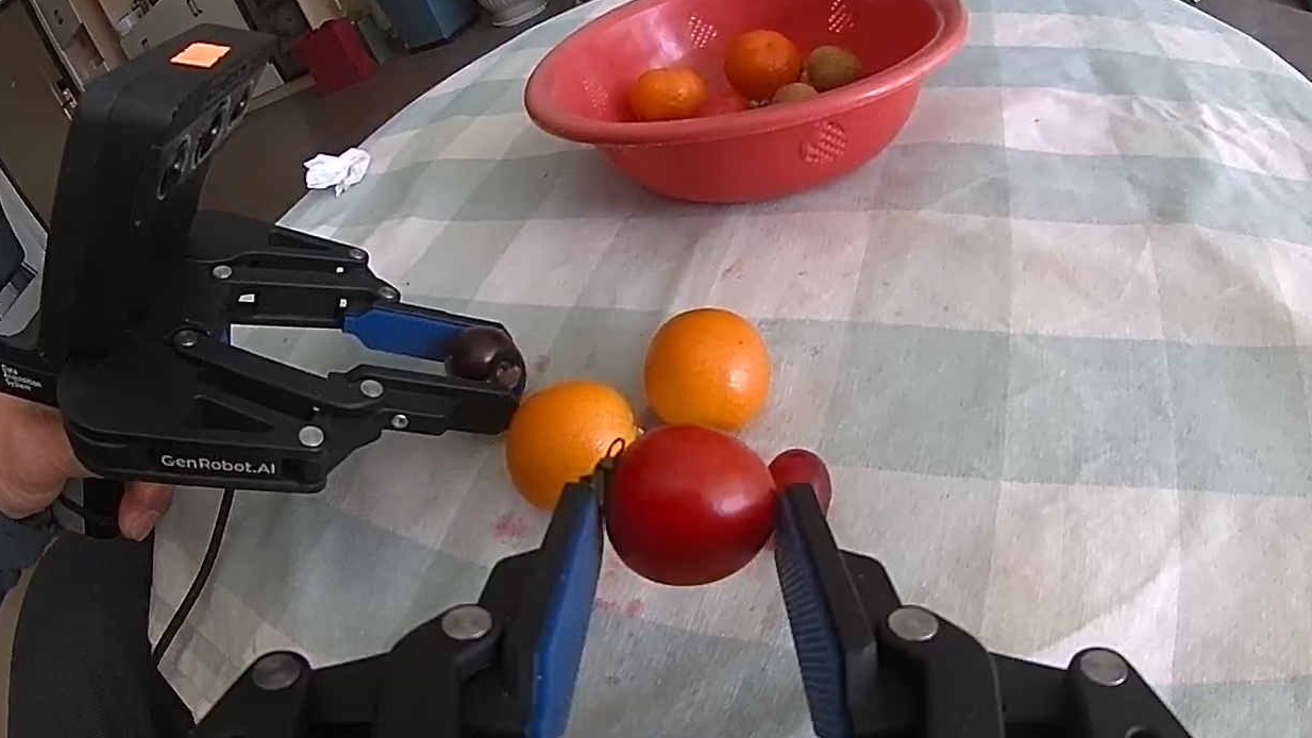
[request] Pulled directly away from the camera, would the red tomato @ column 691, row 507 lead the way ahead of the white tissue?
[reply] No
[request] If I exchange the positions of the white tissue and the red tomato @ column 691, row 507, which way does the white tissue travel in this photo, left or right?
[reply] Right
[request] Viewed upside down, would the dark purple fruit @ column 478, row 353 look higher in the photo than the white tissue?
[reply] Yes
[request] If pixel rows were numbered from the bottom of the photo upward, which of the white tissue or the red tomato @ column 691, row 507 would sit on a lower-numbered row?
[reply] The red tomato
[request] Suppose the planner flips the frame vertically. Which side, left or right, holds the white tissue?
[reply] Left
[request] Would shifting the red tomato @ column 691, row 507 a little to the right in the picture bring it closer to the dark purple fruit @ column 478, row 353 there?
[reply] No
